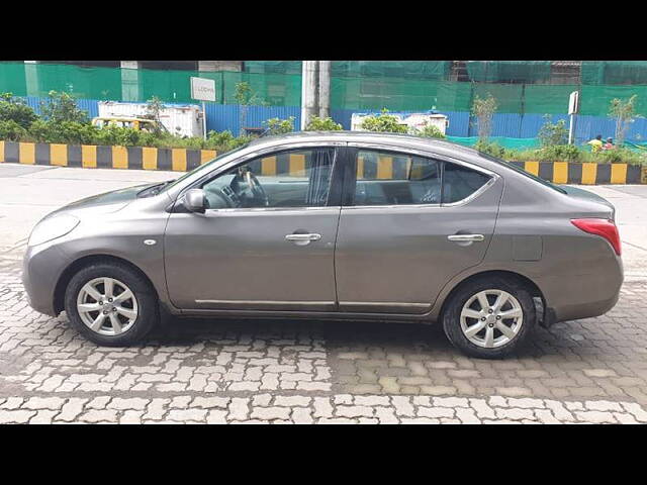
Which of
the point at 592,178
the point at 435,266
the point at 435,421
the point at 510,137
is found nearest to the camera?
the point at 435,421

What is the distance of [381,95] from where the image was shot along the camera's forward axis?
2352cm

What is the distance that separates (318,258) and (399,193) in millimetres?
734

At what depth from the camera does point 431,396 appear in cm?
378

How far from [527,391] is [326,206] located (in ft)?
5.91

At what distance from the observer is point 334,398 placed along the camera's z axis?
3.71 metres

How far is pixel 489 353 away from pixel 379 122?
1241 centimetres

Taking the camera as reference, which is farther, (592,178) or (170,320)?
(592,178)

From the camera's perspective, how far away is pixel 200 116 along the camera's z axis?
23422 mm

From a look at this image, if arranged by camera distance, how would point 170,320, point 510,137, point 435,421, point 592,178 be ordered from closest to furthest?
point 435,421
point 170,320
point 592,178
point 510,137

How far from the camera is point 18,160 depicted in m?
15.8

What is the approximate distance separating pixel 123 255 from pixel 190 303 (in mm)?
577

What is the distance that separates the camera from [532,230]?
4.13m

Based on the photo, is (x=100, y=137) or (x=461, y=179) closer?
(x=461, y=179)

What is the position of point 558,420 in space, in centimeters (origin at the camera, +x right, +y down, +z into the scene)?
(136, 103, 350)

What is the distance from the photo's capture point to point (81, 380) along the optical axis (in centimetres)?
388

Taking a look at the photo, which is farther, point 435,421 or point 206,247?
point 206,247

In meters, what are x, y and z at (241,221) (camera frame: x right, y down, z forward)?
(-0.58, -0.14, 4.23)

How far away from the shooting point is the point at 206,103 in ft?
76.8

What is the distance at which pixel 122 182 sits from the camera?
520 inches

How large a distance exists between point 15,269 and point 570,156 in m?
14.1

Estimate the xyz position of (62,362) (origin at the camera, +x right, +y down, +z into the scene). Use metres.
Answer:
(-1.80, 0.82, 4.16)

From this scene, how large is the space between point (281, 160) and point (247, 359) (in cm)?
144
